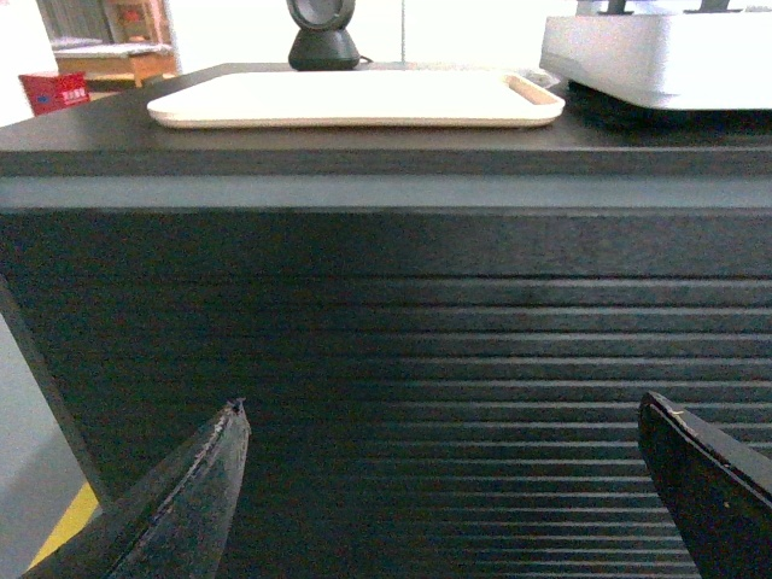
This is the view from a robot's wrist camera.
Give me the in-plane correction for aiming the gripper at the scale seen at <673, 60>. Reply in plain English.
It needs 16.3 cm to the right and 4.6 cm up.
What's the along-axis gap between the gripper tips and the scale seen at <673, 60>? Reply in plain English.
25.6 cm along the approach axis.
